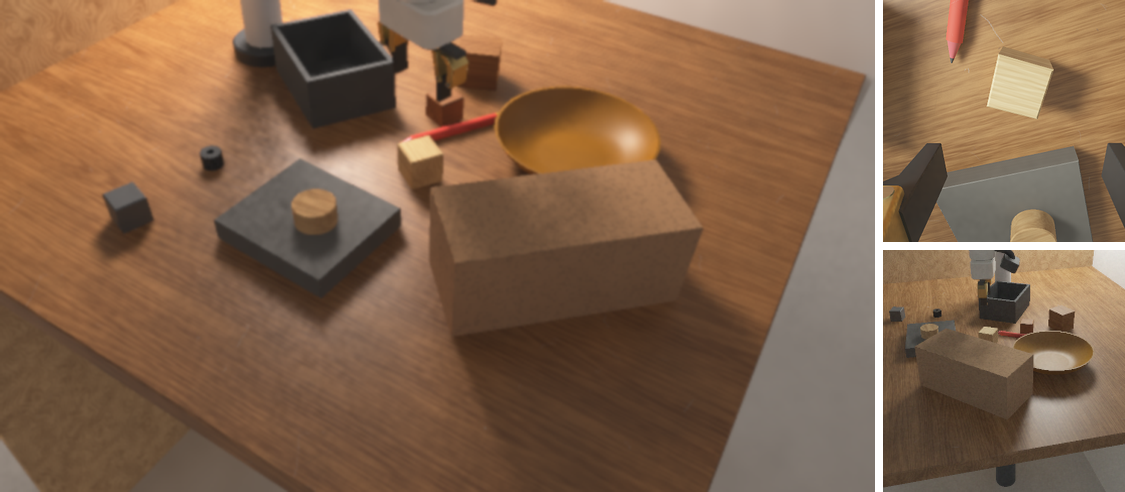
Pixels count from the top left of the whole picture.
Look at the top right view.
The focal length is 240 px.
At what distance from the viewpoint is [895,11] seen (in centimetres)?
19.1

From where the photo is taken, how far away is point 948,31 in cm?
18.3

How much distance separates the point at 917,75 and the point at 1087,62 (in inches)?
5.69

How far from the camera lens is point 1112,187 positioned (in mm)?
80

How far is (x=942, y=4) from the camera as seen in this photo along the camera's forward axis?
18.6cm

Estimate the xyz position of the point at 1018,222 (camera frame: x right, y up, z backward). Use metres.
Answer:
(0.015, -0.097, -0.223)

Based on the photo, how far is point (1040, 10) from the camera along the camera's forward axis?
18.0cm

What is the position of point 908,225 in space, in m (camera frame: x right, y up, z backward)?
(-0.025, -0.028, -0.066)

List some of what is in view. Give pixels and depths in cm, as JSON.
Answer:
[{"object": "cube", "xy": [1019, 82], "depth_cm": 16.6}, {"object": "box", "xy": [1011, 193], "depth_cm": 22.5}, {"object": "cylinder", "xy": [1033, 235], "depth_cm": 21.3}]

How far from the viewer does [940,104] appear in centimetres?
22.1

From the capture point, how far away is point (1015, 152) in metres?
0.236

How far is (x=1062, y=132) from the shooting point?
0.222 metres
